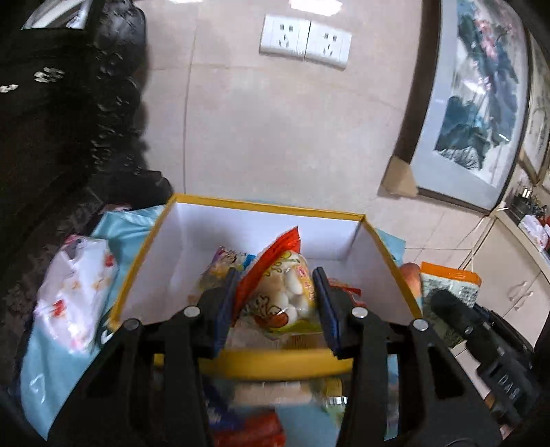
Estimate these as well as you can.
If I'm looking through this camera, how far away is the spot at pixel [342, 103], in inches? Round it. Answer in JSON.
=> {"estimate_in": 15}
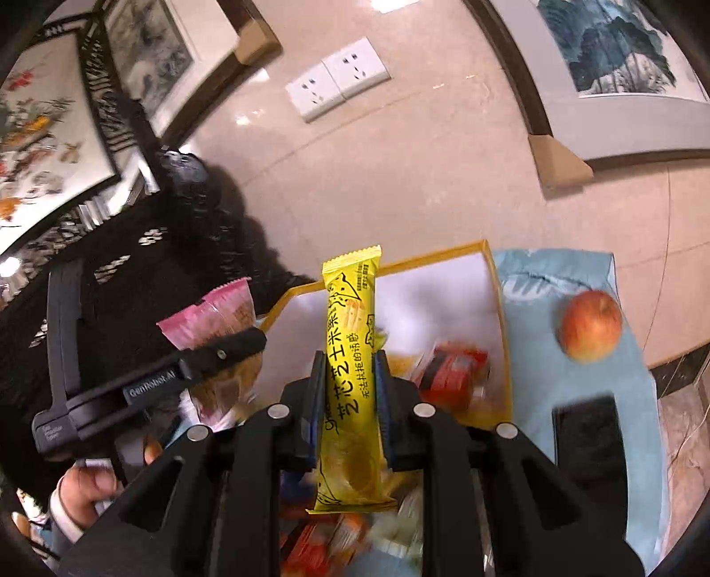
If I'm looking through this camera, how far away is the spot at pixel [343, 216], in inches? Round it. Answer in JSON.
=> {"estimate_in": 20}
